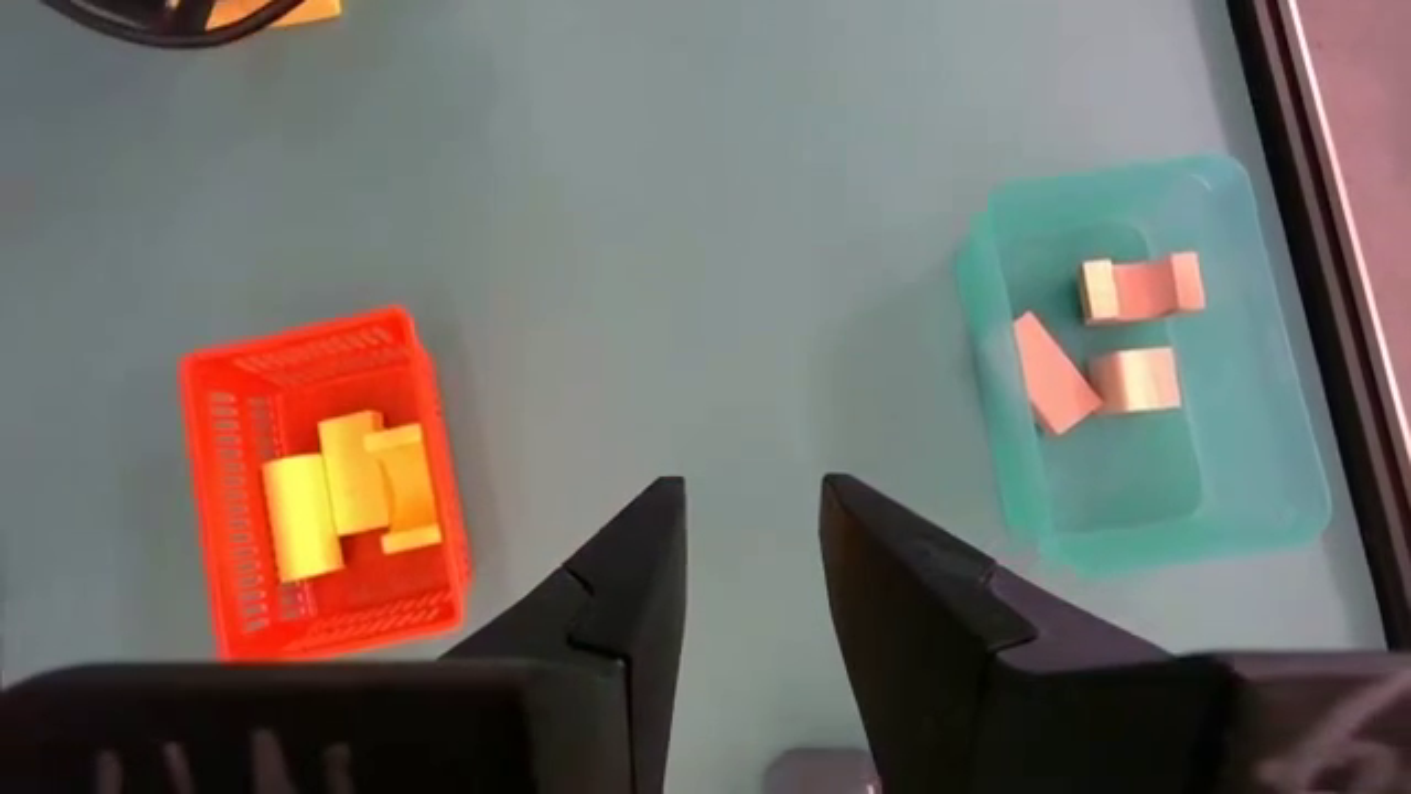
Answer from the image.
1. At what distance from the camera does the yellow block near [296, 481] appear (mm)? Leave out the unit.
354
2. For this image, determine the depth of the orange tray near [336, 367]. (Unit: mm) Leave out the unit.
374
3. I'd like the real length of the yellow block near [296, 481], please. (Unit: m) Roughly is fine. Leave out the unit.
0.06
